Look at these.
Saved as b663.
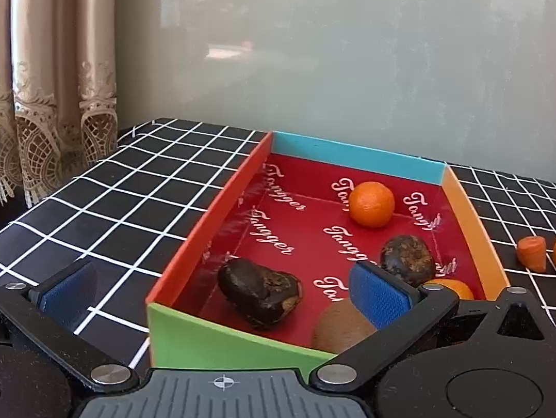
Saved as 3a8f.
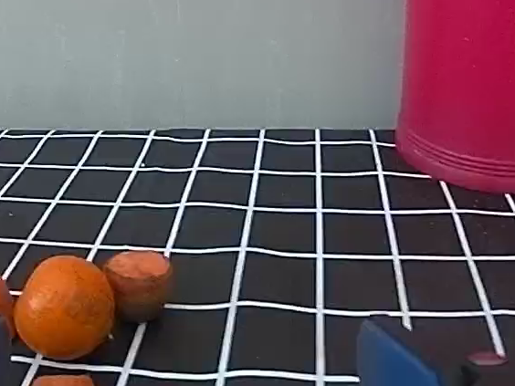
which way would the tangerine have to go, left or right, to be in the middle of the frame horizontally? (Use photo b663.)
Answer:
left
